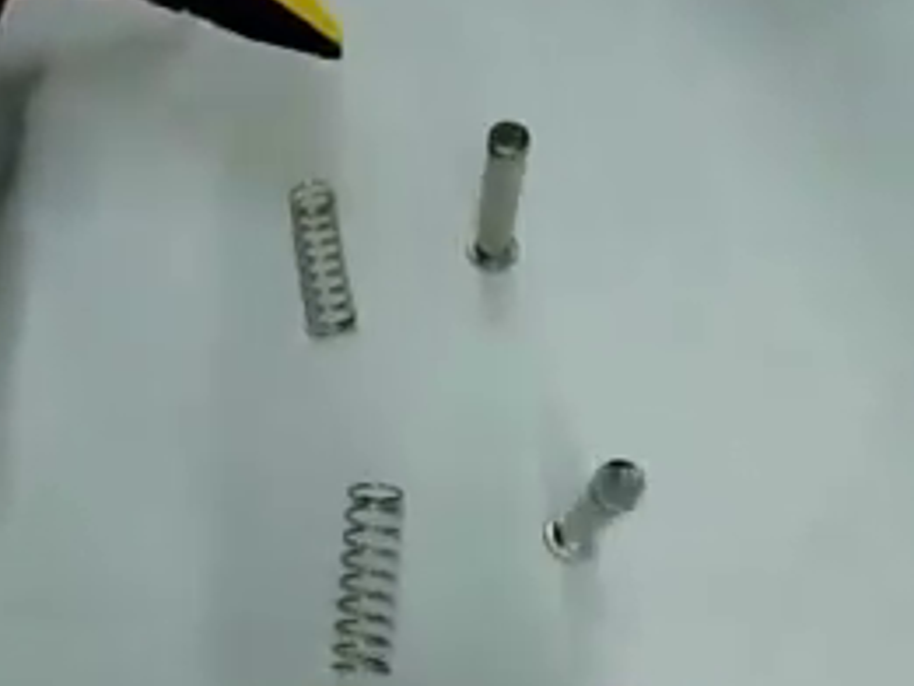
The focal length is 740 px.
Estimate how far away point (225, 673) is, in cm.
18.5
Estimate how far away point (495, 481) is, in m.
0.21
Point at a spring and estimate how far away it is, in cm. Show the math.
Location: (376, 505)
Edges: (361, 674), (374, 485)
Size in pixels = √((374 - 361)² + (674 - 485)²) = 189 px
True size ≈ 5.3 cm
Distance from the camera = focal length · true size / size in pixels = 740 · 5.3 / 189 = 20.8 cm
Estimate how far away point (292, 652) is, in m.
0.19
